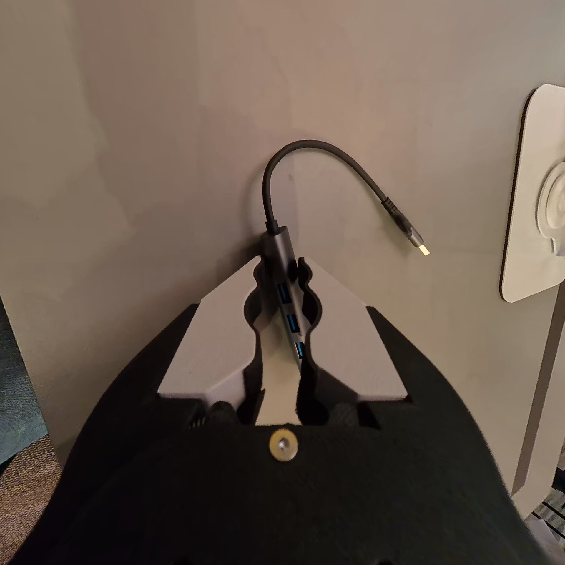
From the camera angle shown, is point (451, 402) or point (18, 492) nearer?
point (451, 402)

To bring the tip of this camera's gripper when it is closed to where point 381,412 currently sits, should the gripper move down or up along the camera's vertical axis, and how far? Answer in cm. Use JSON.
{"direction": "down", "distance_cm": 4.8}

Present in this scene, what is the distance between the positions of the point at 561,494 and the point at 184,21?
445.4cm

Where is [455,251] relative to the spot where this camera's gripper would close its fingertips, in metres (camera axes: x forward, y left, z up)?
(0.081, -0.169, 0.016)

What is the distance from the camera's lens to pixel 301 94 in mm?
145

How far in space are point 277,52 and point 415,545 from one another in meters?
0.20

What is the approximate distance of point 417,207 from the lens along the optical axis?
0.20 metres

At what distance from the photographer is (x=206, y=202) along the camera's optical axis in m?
0.14

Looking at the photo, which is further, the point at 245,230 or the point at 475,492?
the point at 245,230

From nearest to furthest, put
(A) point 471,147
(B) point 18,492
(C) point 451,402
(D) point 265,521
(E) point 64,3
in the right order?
1. (D) point 265,521
2. (C) point 451,402
3. (E) point 64,3
4. (A) point 471,147
5. (B) point 18,492

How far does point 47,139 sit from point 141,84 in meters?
0.05

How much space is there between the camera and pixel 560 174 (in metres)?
0.27

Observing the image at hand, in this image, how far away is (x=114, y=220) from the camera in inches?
4.71

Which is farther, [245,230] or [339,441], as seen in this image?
[245,230]

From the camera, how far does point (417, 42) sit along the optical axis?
0.559 ft

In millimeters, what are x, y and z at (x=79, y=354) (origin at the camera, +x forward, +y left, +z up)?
(124, 106, -38)

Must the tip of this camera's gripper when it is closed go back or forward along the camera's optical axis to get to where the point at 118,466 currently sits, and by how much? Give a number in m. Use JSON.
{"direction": "back", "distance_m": 0.103}

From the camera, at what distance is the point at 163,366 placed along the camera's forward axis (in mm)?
70

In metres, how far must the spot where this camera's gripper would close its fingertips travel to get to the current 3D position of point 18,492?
1.18

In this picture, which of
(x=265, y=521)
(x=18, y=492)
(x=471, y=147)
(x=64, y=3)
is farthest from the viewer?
(x=18, y=492)

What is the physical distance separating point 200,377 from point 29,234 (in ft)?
0.37

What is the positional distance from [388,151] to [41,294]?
230mm

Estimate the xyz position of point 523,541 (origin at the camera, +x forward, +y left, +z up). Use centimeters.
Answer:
(4.1, -4.2, -4.5)

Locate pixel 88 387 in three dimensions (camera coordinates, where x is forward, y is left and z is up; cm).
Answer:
(12.9, 10.6, -5.7)

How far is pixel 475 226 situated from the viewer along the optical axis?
9.38 inches

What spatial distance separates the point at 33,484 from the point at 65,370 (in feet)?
3.51

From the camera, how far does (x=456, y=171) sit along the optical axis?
0.21 m
